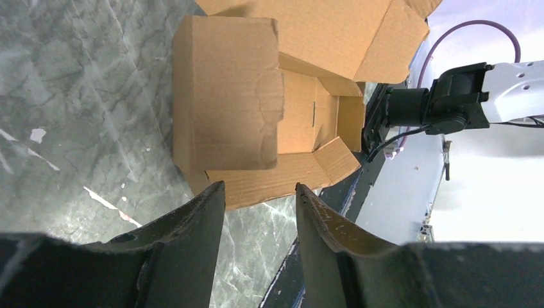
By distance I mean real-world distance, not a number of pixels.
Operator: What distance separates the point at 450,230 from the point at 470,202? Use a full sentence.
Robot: A straight line from the point at 450,230 to the point at 470,202 would be 24 cm long.
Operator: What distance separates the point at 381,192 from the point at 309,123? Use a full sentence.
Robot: A straight line from the point at 381,192 to the point at 309,123 would be 27 cm long.
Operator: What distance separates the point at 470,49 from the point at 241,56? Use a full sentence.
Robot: A straight line from the point at 470,49 to the point at 241,56 would be 68 cm long.
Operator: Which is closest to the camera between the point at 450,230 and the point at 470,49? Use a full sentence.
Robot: Of the point at 450,230 and the point at 470,49, the one in front from the camera's view is the point at 470,49.
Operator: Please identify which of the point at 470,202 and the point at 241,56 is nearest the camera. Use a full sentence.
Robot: Between the point at 470,202 and the point at 241,56, the lens is nearest to the point at 241,56.
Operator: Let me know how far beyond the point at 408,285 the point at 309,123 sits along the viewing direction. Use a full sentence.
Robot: The depth gap between the point at 408,285 and the farther point at 309,123 is 29 cm.
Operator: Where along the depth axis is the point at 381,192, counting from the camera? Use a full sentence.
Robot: From the lens, the point at 381,192 is about 52 cm away.
